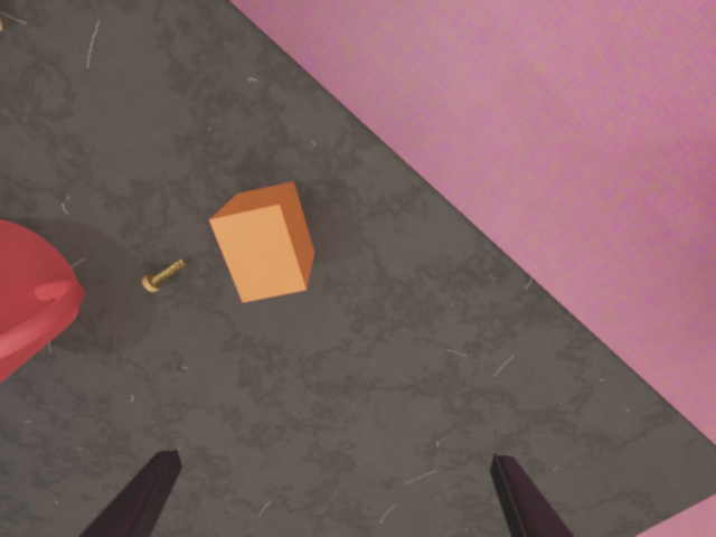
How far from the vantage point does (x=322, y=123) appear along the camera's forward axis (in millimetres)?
212

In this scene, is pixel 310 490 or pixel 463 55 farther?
pixel 463 55

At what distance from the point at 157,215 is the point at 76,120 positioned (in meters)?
0.064

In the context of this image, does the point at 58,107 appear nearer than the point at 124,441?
Yes

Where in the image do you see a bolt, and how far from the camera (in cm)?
[157, 280], 24.4 cm

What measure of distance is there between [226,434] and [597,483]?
34.4cm

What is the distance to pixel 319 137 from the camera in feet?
0.705

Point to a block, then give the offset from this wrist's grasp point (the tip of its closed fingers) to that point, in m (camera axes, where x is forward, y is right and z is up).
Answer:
(265, 242), offset (0.076, -0.040, 0.071)

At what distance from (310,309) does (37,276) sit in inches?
6.47

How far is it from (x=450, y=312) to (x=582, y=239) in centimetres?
78.9

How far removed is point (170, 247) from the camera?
243 mm

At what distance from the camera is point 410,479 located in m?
0.345

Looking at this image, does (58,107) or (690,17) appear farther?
(690,17)

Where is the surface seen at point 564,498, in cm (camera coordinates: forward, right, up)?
(36.1, 19.9, -22.1)

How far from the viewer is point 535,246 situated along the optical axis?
2.952 feet

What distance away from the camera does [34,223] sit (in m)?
0.234

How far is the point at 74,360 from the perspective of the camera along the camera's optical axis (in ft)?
0.921

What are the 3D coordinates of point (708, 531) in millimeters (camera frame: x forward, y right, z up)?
(1418, 1326, -996)

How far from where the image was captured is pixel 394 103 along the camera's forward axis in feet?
2.490
